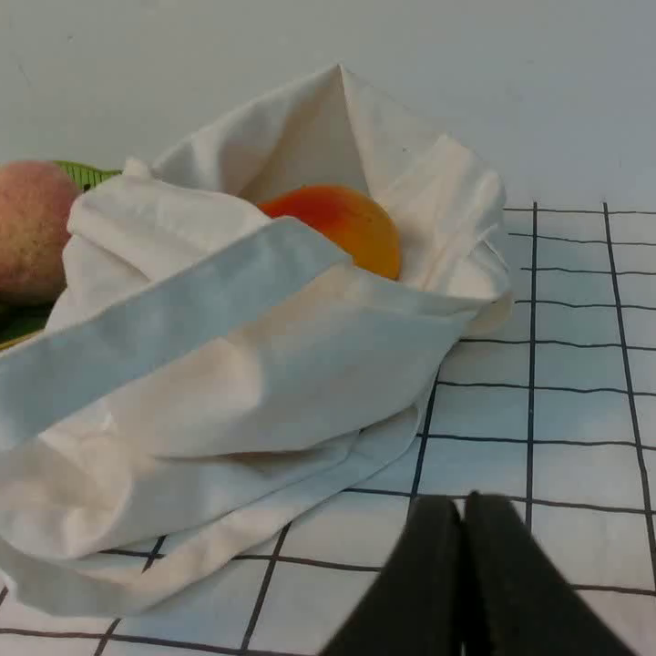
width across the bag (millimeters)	154
